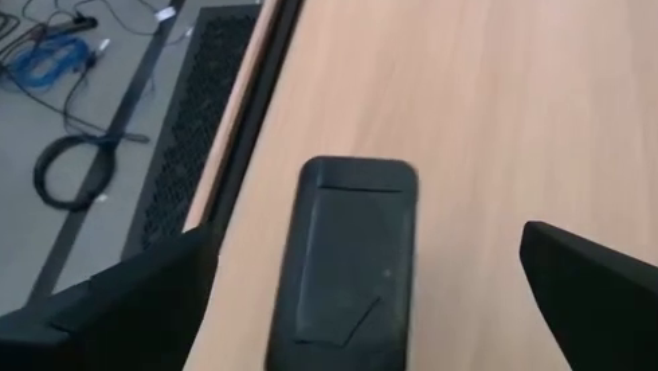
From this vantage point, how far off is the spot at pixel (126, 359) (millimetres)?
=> 72mm
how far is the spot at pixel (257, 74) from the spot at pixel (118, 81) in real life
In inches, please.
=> 55.4in
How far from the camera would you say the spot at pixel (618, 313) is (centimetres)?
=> 7.6cm
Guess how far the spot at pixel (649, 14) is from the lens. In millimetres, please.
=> 207mm
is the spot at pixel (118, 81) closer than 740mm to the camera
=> No
